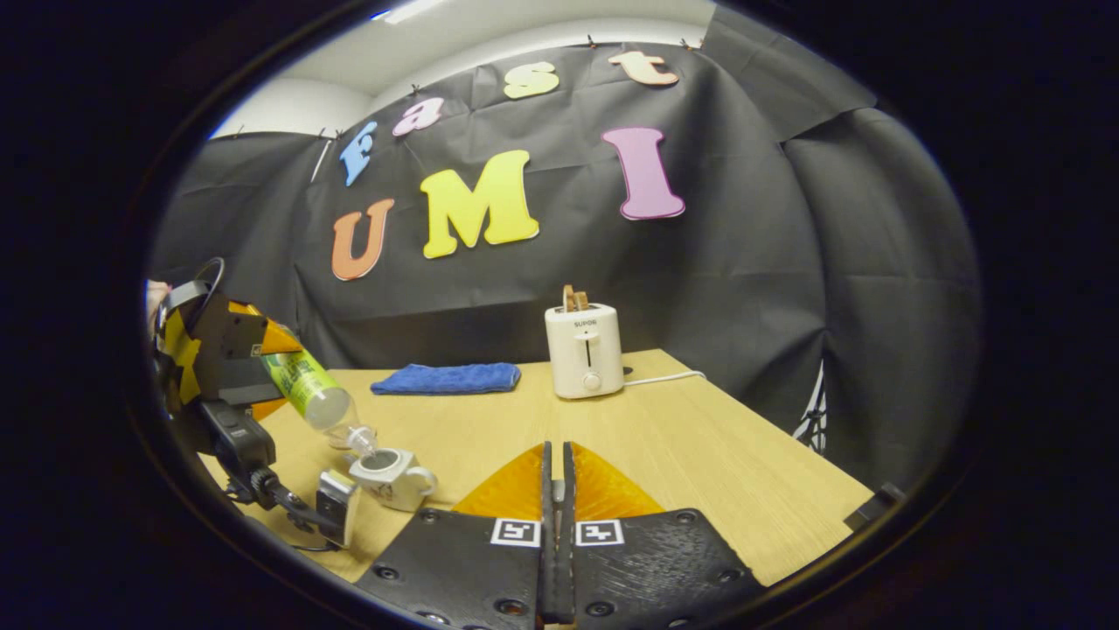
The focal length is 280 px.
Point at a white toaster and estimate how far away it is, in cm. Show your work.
Location: (584, 342)
Endpoints: (549, 354), (620, 346)
Apparent size = √((620 − 549)² + (354 − 346)²) = 71 px
Physical size ≈ 12.0 cm
Distance from the camera = focal length × physical size ÷ apparent size = 280 × 12.0 ÷ 71 = 47.3 cm
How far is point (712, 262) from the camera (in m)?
0.60
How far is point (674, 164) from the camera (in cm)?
55.6
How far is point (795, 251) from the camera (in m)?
0.51
